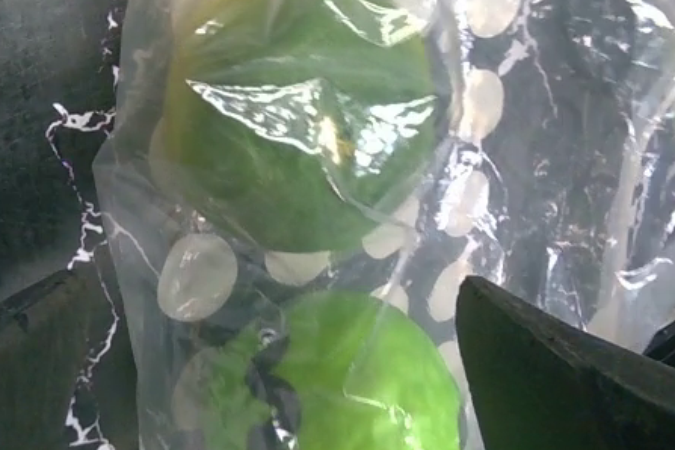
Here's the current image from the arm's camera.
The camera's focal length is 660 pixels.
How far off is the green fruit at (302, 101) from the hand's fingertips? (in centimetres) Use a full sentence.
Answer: The green fruit at (302, 101) lies roughly 4.2 cm from the fingertips.
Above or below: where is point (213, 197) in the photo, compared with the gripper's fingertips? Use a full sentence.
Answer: In the photo, point (213, 197) is above the gripper's fingertips.
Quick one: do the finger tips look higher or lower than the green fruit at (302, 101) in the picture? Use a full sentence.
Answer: The finger tips are lower in the picture.
